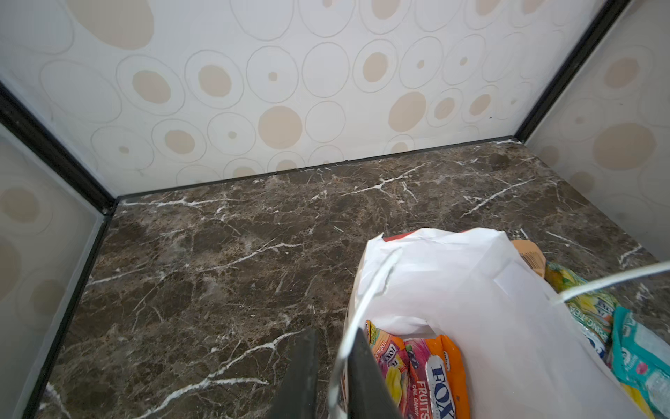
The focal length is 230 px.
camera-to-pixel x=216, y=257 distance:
46.1 cm
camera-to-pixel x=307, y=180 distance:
59.6 cm
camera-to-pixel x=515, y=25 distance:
52.7 cm
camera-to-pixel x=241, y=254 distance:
46.6 cm
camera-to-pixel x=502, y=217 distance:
54.2 cm
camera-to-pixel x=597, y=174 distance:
61.1 cm
